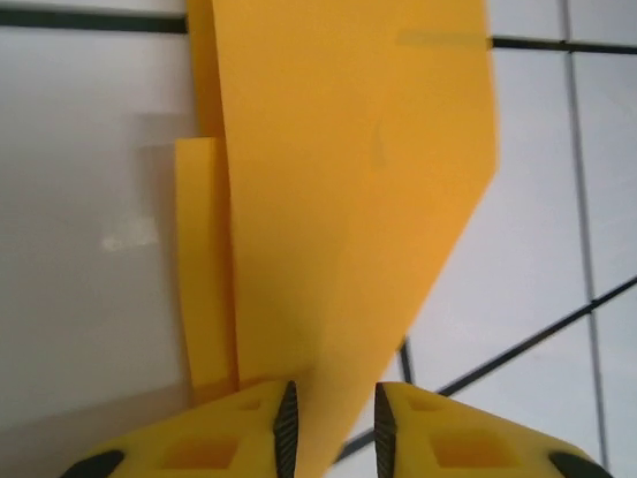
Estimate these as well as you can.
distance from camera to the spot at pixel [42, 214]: 0.08 metres
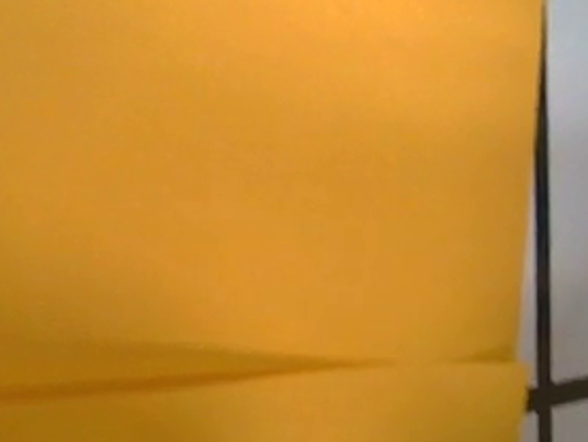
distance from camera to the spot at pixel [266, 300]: 0.10 metres
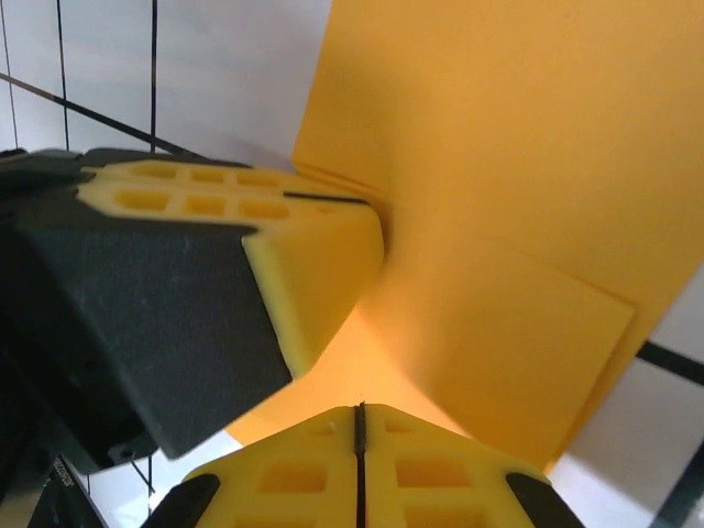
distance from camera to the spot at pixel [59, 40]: 0.23 metres
